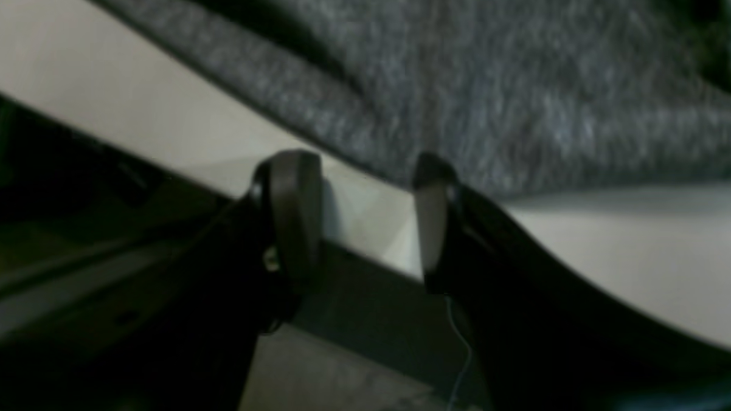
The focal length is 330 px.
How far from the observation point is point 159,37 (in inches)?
4.49

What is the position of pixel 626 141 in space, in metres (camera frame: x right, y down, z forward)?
(0.083, -0.020, 0.105)

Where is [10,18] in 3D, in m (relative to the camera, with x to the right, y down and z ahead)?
(-0.125, -0.066, 0.114)

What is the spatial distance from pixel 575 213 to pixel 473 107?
2.09 inches

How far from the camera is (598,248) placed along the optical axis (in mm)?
123

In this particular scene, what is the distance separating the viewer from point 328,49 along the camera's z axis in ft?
0.347

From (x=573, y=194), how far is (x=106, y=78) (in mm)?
168

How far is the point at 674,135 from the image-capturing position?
10.4 centimetres

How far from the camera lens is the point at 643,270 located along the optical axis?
12.4 cm

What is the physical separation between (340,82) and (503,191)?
6.4 cm

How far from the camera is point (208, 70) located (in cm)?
11.0

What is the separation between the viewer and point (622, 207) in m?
0.120

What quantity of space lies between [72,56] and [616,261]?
212mm

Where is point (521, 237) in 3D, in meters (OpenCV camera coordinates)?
(0.034, 0.007, 0.072)

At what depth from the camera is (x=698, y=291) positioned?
4.90 inches

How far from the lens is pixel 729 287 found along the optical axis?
0.124 meters

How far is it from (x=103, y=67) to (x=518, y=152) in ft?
0.481
